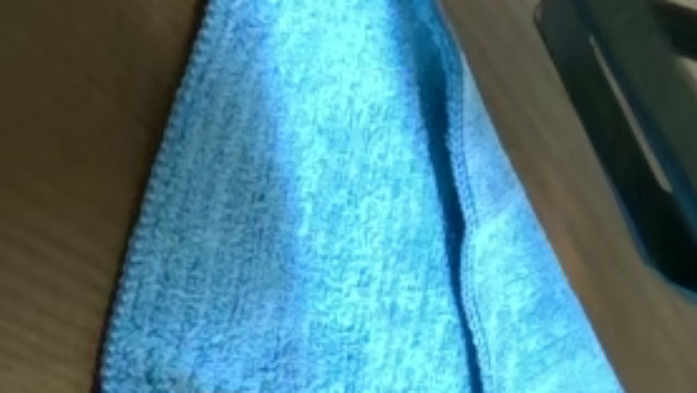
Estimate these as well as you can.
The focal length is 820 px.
depth reading for point (632, 389) (inches) = 15.3
depth margin point (612, 290) over point (137, 66) (inches) = 7.2
point (542, 197) depth value (inches) = 12.8
camera-to-point (519, 117) distance (inches) = 12.4
